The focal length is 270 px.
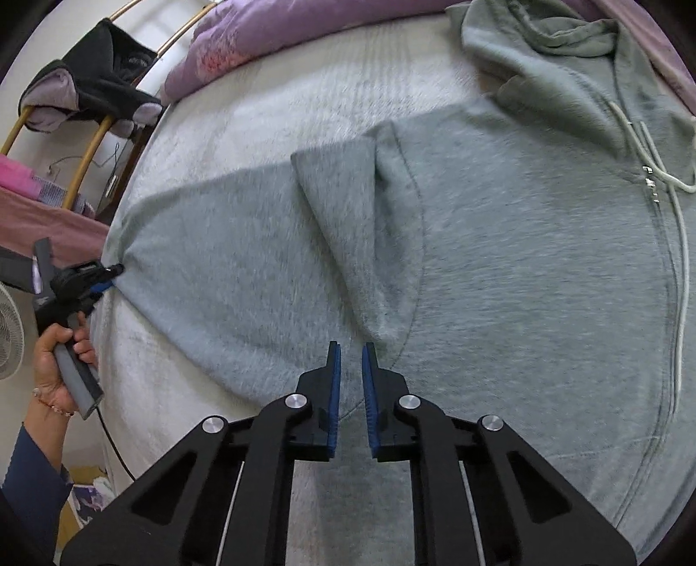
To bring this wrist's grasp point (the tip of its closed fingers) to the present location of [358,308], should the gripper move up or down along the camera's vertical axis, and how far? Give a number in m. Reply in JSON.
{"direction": "up", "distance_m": 0.024}

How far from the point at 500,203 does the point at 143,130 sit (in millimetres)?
1445

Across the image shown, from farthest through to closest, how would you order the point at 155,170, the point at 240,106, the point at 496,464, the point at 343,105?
the point at 155,170 → the point at 240,106 → the point at 343,105 → the point at 496,464

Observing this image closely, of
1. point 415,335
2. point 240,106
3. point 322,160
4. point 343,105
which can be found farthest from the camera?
point 240,106

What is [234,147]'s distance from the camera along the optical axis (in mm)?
241

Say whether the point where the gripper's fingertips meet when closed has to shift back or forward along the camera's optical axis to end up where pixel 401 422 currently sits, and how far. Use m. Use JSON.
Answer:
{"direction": "back", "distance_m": 0.055}

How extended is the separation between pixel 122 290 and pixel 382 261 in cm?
33.5

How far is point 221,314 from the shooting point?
0.620 feet

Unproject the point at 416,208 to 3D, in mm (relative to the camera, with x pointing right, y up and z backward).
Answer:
(41, 47, -155)

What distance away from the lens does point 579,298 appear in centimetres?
10.7

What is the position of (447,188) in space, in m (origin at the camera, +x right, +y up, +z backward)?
(0.061, 0.059, -0.150)

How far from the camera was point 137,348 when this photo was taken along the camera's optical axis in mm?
242

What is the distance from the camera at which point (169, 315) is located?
0.212 meters

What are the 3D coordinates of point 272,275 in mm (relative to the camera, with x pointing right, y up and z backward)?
(-51, 7, -179)

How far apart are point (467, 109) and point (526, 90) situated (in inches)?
2.17

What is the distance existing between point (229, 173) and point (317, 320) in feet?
0.574

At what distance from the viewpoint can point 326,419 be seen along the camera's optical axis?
76 millimetres

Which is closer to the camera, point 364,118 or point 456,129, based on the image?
point 456,129

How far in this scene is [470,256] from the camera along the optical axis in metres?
0.137

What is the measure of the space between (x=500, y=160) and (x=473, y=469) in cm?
16.8

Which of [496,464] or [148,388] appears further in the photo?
[148,388]

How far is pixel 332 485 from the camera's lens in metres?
0.138

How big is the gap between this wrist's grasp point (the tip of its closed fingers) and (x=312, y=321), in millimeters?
41

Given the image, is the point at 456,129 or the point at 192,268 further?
the point at 192,268

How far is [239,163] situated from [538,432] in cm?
31.5

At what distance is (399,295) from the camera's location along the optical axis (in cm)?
14.8

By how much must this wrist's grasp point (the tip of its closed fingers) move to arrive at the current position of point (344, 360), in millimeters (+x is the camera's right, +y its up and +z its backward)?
(-3, -5, -18)
